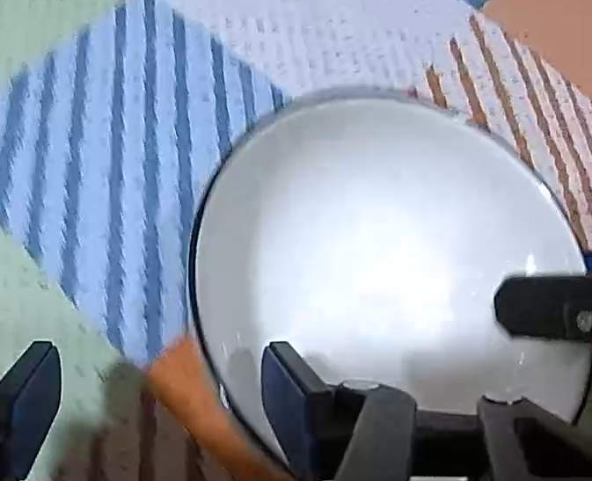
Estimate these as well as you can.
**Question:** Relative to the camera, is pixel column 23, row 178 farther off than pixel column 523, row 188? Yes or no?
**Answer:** yes

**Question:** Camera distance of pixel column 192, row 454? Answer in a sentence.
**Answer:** That's 195mm.

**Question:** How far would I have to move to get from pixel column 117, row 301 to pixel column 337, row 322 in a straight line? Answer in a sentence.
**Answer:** I'd say 75mm.

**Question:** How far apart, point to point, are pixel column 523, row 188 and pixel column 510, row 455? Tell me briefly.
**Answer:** Just about 126mm.

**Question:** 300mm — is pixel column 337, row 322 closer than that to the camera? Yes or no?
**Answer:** yes

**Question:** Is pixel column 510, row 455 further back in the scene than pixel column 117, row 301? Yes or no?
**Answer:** no

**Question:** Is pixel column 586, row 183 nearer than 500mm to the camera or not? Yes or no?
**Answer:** yes

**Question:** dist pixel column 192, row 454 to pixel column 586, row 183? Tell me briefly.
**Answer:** About 205mm.

